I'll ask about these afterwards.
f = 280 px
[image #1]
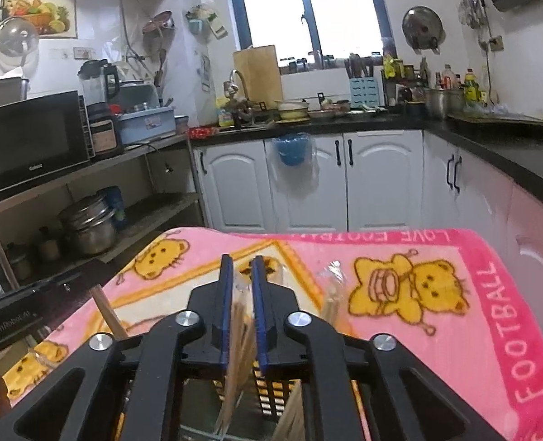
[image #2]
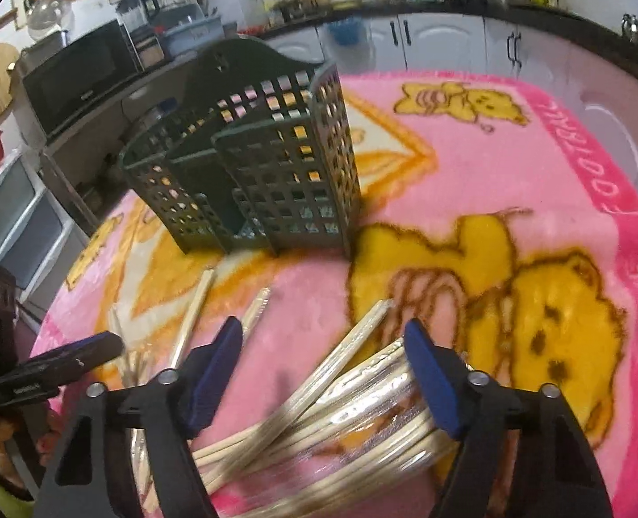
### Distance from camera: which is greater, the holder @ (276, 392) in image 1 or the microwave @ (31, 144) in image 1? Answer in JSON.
{"value": "microwave"}

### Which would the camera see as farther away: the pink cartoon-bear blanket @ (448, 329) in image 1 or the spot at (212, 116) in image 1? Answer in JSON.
{"value": "spot at (212, 116) in image 1"}

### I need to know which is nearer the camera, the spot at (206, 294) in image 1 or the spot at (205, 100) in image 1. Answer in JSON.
{"value": "spot at (206, 294) in image 1"}

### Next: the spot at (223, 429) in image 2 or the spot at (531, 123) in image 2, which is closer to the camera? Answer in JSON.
{"value": "spot at (223, 429) in image 2"}

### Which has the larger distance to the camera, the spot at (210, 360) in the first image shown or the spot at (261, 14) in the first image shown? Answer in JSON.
{"value": "spot at (261, 14) in the first image shown"}

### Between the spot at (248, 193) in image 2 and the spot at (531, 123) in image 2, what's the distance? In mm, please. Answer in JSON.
{"value_mm": 373}

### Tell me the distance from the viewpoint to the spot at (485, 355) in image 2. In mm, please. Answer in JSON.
{"value_mm": 126}

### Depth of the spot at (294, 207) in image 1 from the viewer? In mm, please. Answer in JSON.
{"value_mm": 1509}

